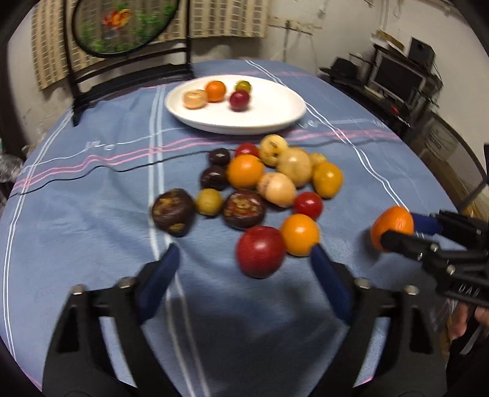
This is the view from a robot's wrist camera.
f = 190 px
width of the red apple at pixel (261, 250) = 4.0cm
the small orange fruit at pixel (300, 234) range from camera = 14.7cm
farther item, the red apple at pixel (261, 250) vs the blue striped tablecloth at pixel (91, 189) = the blue striped tablecloth
